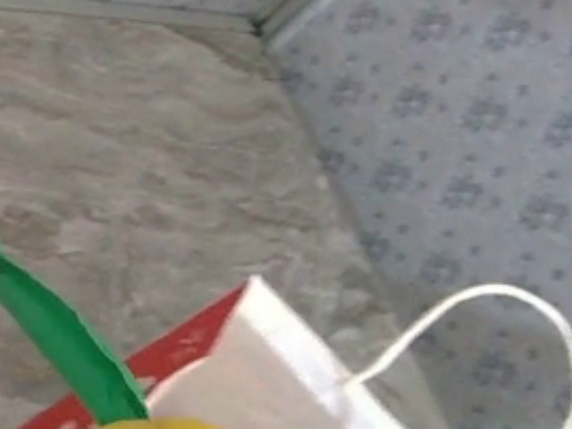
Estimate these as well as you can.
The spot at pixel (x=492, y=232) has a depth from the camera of 916 mm.
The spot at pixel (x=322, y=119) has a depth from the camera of 1036 mm.
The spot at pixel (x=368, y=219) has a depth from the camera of 1009 mm.
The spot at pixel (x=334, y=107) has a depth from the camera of 1023 mm.
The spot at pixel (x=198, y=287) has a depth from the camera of 735 mm.
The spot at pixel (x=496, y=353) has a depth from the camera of 925 mm.
